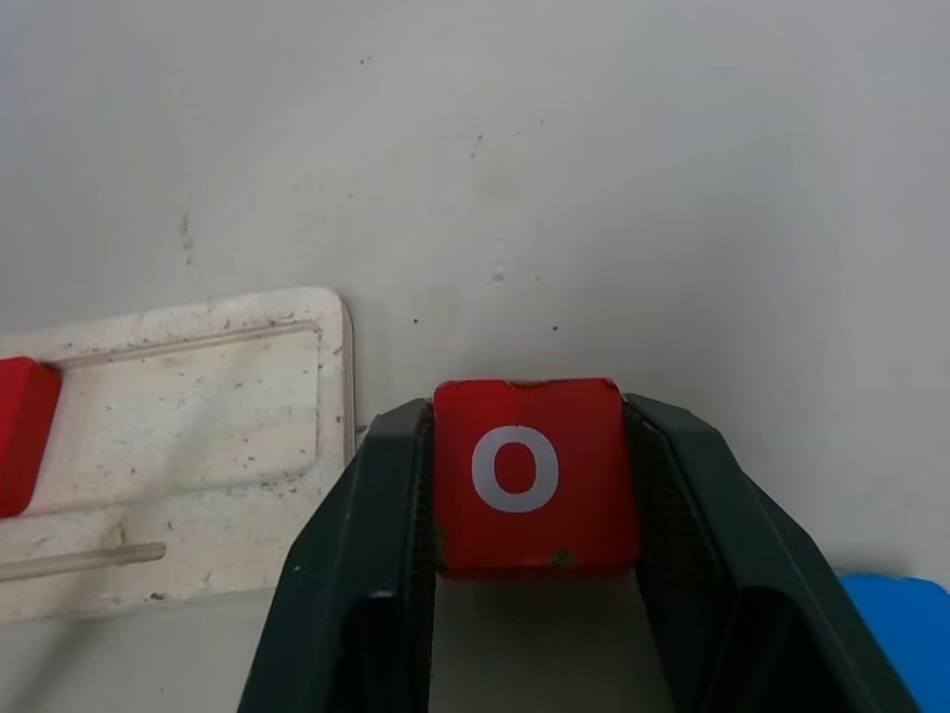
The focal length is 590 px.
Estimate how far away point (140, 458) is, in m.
0.110
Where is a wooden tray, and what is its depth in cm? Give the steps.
Position in the image: (223, 474)
Opposite edges: (37, 475), (354, 427)
Apparent size = √((354 - 37)² + (475 - 427)²) = 321 px
Physical size ≈ 6.2 cm
Depth = focal length × physical size / apparent size = 590 × 6.2 / 321 = 11.4 cm
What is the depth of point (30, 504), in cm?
10.8
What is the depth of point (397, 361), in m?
0.114
